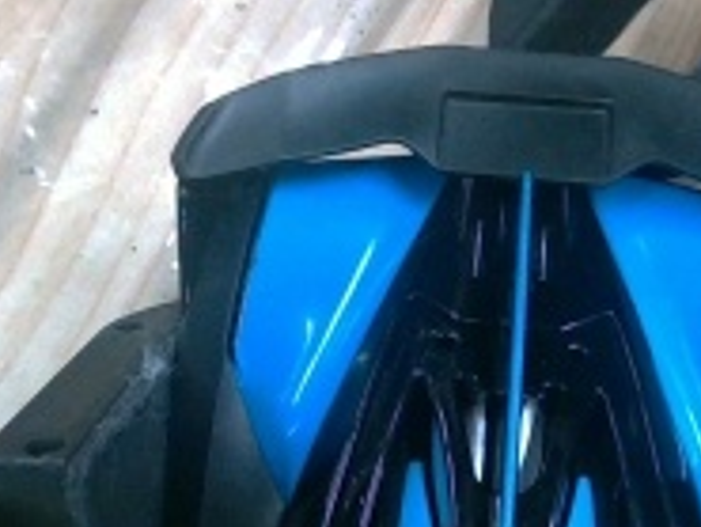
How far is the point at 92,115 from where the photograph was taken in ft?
0.424

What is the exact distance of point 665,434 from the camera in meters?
0.065

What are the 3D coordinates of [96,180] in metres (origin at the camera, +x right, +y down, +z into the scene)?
(-0.037, -0.012, 0.125)

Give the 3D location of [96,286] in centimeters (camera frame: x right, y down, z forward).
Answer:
(-3.5, 0.3, 11.8)

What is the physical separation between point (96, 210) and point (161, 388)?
57 millimetres

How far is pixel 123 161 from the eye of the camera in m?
0.126

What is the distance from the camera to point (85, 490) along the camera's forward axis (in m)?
0.061

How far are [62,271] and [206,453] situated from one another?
0.190 feet

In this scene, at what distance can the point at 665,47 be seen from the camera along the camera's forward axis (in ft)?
0.414

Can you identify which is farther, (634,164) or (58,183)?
(58,183)

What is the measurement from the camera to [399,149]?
0.076 m

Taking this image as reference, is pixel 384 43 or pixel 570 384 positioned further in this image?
pixel 384 43

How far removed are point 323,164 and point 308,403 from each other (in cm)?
2.2

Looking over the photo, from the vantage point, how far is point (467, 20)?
0.431 ft

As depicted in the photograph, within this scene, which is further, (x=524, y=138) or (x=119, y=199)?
(x=119, y=199)

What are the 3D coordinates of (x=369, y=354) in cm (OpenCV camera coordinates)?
(0.2, 0.8, 7.0)

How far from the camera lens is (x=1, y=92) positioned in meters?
0.132

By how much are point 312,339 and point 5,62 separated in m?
0.089

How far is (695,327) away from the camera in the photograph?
0.068 meters
